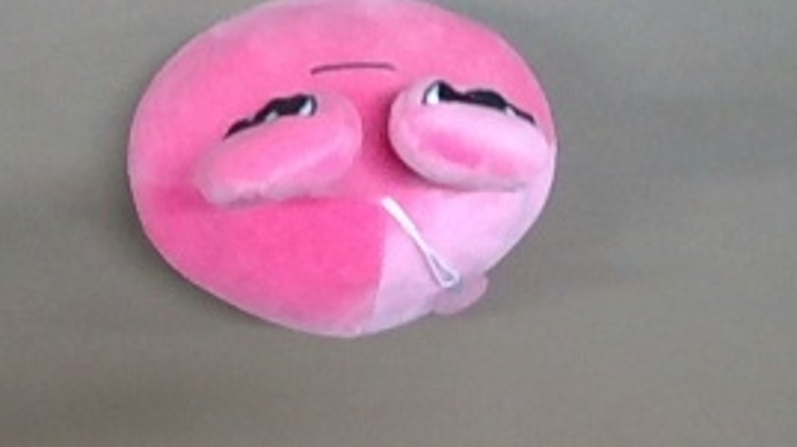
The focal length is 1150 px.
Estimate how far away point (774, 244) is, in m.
0.598
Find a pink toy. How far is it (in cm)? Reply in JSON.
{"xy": [339, 152], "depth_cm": 39.8}
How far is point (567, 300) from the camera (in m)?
0.608
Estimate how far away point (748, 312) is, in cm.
60.8
